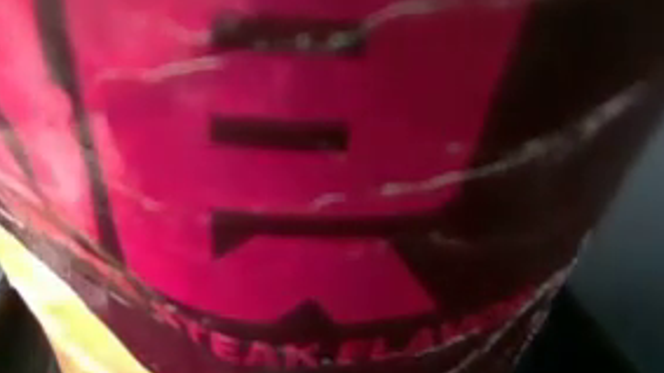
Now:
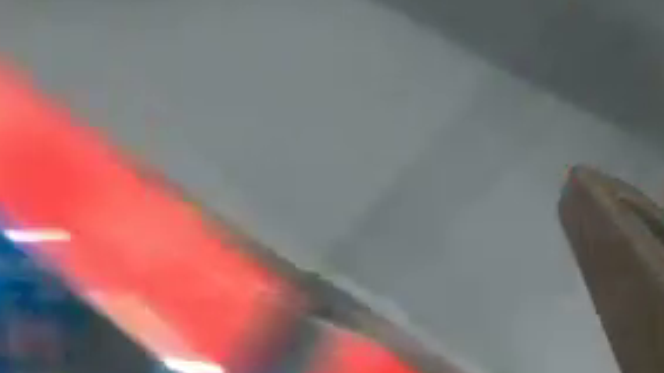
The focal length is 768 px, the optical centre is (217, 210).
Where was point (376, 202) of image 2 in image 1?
out of view
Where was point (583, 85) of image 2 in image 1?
out of view
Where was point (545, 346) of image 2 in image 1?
out of view
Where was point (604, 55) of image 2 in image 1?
out of view
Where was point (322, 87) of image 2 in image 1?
out of view
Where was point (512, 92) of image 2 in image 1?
out of view
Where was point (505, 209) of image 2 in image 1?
out of view
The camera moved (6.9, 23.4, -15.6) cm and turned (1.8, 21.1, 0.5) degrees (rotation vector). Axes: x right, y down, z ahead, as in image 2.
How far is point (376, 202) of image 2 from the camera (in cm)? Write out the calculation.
Same point in image 1: out of view, so can't triangulate
Estimated depth ≈ 23.4 cm
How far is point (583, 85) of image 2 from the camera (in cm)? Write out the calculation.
Same point in image 1: out of view, so can't triangulate
Estimated depth ≈ 28.8 cm
